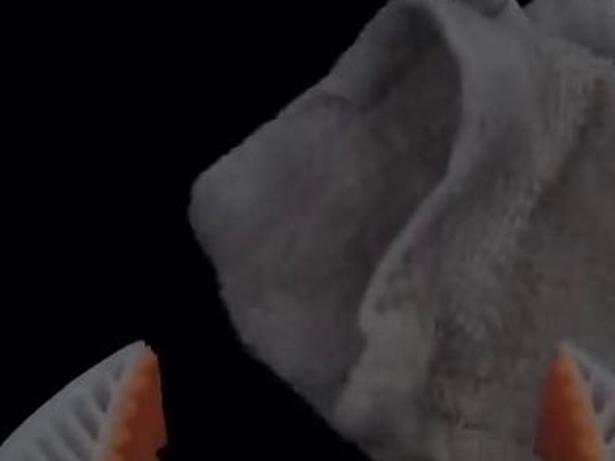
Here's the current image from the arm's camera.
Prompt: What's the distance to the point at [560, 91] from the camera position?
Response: 16.6 cm.

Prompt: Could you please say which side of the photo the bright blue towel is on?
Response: The towel is grey, not blue; it's on the right

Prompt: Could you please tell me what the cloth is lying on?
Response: A black surface

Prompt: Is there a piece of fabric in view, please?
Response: Yes, there is

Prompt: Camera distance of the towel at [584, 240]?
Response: 16.3 cm.

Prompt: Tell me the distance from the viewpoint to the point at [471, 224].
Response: 16.0 cm.

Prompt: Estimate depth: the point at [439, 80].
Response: 17.4 cm.

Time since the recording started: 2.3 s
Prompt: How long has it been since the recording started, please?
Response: 2.3 s

